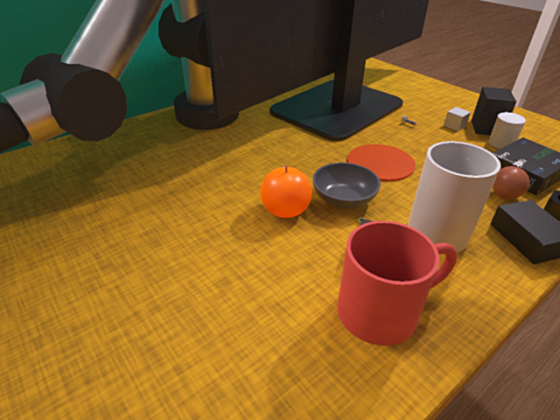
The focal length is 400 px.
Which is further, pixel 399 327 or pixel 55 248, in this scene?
pixel 55 248

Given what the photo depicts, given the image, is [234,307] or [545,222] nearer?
[234,307]

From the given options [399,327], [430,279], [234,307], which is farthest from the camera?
[234,307]

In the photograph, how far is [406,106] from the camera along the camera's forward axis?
2.486ft

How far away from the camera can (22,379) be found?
32.8 cm

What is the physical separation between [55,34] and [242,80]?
0.316 m

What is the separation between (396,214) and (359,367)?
22.2 cm

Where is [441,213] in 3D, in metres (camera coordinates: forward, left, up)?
(0.418, -0.169, -0.003)

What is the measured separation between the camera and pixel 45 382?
0.326m

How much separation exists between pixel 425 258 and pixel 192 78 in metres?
0.474

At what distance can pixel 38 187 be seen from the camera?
54.1 cm

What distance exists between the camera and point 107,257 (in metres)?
0.438

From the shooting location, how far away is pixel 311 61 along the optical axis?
0.627 m

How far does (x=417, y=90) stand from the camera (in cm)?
81.9

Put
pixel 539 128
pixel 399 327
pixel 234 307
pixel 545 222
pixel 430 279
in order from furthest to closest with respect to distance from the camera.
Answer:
1. pixel 539 128
2. pixel 545 222
3. pixel 234 307
4. pixel 399 327
5. pixel 430 279

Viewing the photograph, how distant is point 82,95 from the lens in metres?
0.455

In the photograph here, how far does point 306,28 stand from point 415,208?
0.319 meters

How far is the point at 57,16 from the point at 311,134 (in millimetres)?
428

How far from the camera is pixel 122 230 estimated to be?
474 mm

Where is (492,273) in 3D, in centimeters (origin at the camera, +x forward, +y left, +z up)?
(42.5, -22.6, -6.8)

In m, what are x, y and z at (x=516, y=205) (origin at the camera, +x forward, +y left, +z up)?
(0.470, -0.280, 0.006)

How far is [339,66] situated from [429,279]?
0.463 metres
